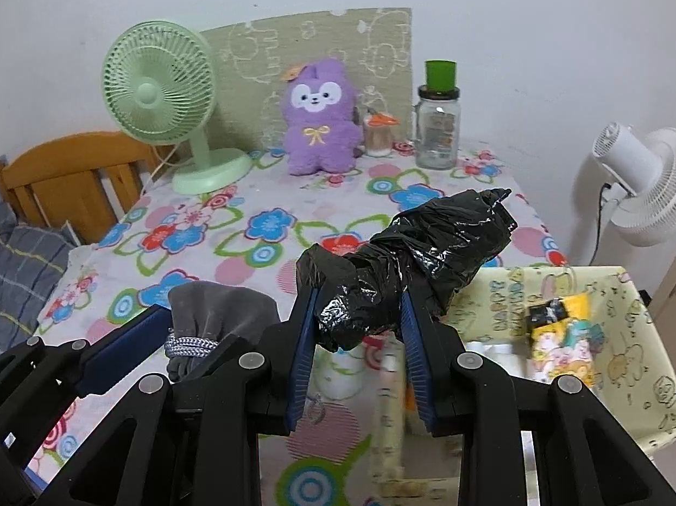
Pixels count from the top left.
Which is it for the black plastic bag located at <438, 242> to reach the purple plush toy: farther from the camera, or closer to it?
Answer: farther
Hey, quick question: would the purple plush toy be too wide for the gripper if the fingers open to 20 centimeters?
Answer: no
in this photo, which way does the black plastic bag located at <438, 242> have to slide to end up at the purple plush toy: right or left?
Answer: left
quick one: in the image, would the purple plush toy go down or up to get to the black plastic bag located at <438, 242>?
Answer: down
